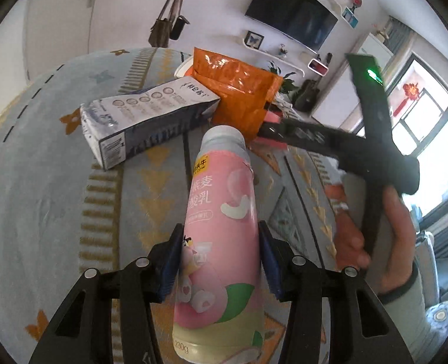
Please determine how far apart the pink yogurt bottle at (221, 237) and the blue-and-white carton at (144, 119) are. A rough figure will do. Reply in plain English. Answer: distance from the pink yogurt bottle at (221, 237) to the blue-and-white carton at (144, 119) is roughly 10 cm
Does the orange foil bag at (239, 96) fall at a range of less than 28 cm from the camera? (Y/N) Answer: Y
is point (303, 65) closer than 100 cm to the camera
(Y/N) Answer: N
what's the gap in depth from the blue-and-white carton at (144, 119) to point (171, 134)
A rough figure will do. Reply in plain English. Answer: Depth-wise, point (171, 134) exceeds the blue-and-white carton at (144, 119) by 4 cm.
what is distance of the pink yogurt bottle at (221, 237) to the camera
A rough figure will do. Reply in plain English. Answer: The depth of the pink yogurt bottle at (221, 237) is 9 cm.
